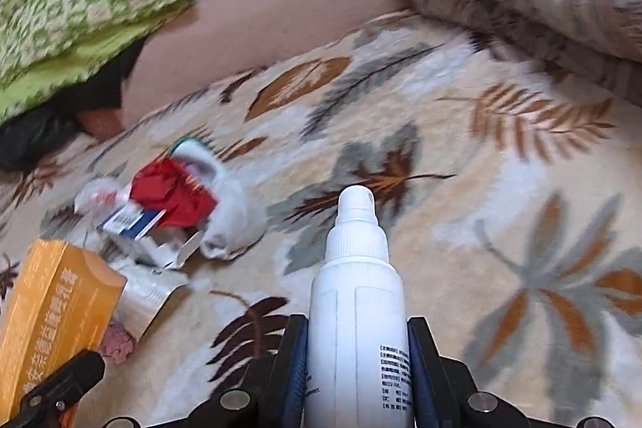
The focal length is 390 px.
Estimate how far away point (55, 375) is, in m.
0.127
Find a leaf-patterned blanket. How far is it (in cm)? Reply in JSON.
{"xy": [581, 182], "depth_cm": 25.5}
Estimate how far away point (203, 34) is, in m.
0.555
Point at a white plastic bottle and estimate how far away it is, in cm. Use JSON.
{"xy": [357, 327], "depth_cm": 9.4}
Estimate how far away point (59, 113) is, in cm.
51.9
